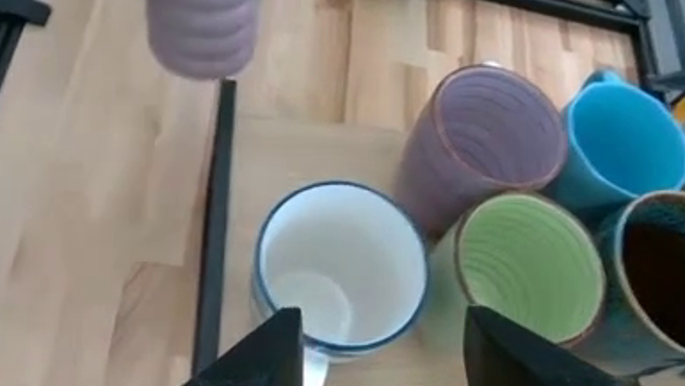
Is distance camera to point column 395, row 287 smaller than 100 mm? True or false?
False.
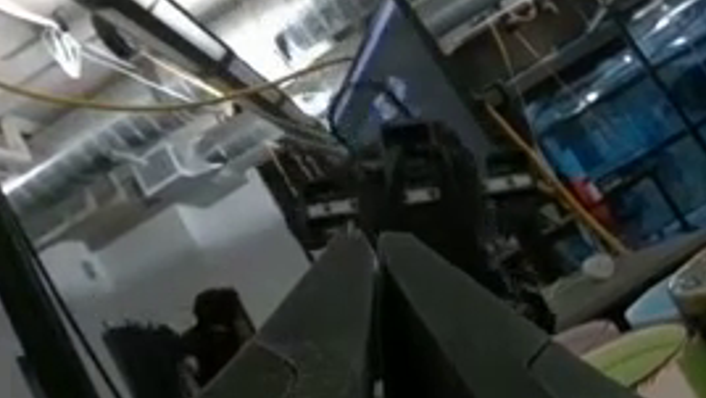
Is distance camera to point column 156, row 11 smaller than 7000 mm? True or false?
True.
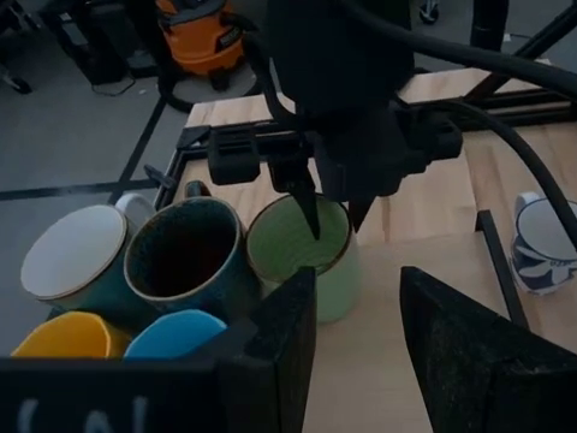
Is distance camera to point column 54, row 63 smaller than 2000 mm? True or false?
False.
